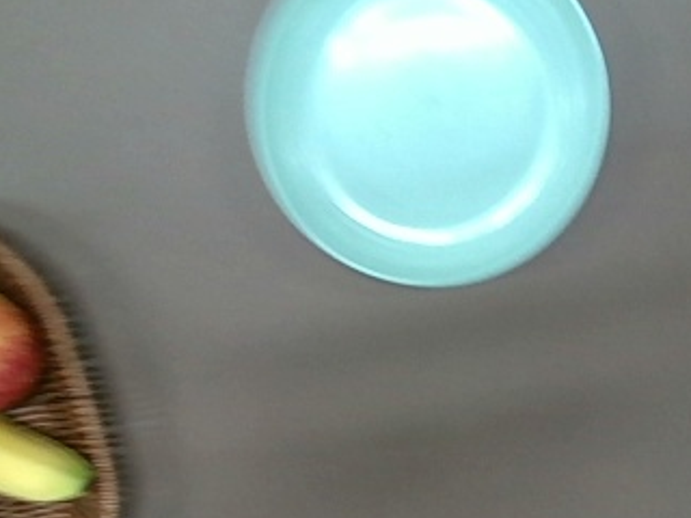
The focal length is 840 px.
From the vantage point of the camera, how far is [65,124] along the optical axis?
0.52m

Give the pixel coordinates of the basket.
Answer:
(76,510)

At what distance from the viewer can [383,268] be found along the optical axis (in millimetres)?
495

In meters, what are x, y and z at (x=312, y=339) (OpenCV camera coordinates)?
(-0.020, 0.052, 0.527)

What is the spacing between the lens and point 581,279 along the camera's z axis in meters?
0.51

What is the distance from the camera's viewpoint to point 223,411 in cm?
54.0

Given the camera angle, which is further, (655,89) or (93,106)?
(93,106)

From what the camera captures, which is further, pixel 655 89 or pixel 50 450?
pixel 50 450

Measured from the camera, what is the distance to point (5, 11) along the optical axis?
51.6 centimetres

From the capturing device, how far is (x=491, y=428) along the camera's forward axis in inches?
20.62

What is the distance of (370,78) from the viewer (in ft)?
1.63

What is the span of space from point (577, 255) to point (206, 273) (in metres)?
0.23

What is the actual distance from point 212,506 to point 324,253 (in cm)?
18.6

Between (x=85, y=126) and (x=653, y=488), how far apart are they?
42.0 cm

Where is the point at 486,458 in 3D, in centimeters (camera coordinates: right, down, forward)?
(9.2, 12.9, 52.7)

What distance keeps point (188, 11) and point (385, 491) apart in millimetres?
316

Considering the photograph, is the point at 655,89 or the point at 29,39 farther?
the point at 29,39

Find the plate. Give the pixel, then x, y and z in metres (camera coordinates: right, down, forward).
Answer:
(286, 143), at (-0.033, -0.065, 0.493)

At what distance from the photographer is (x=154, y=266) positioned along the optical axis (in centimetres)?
53.1
